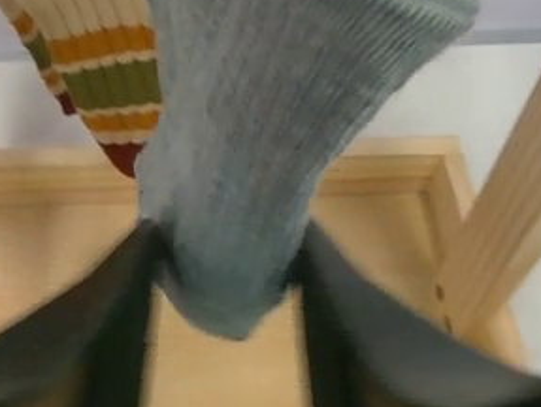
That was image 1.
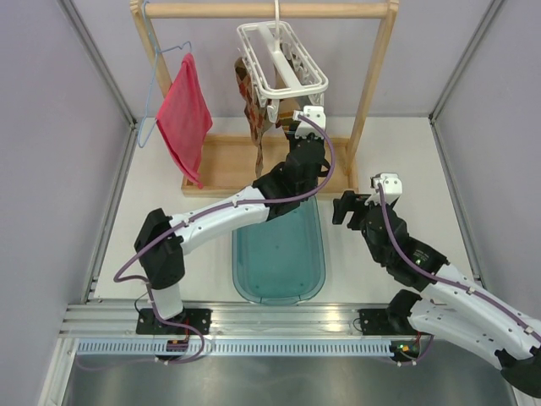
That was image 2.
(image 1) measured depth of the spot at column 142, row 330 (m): 0.125
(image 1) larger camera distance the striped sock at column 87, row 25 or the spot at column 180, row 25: striped sock at column 87, row 25
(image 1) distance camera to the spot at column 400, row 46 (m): 0.102
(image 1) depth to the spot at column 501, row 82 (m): 0.616
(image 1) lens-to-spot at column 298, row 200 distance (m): 0.124
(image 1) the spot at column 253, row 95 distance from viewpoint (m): 0.113
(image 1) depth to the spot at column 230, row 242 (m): 0.131
